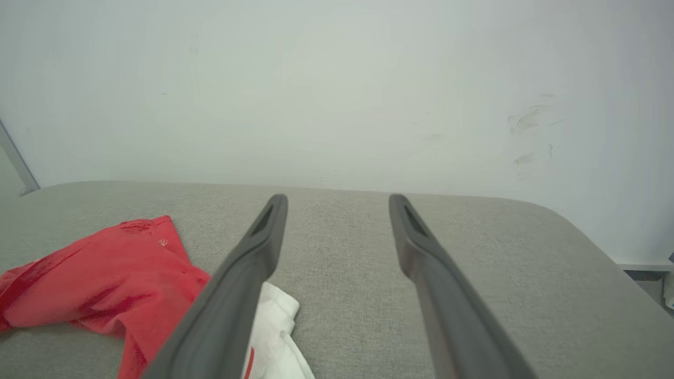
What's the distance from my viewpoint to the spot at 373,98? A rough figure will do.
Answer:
About 22 inches from the camera.
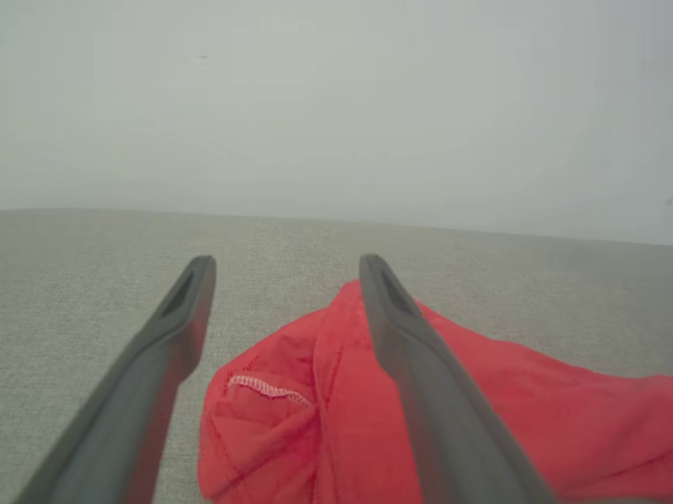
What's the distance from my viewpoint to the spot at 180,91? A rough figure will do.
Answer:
About 19 inches from the camera.
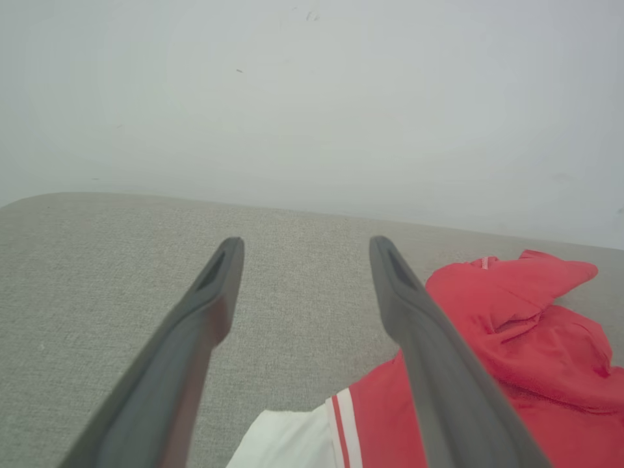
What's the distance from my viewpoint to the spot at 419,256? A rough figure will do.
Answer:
About 16 inches from the camera.
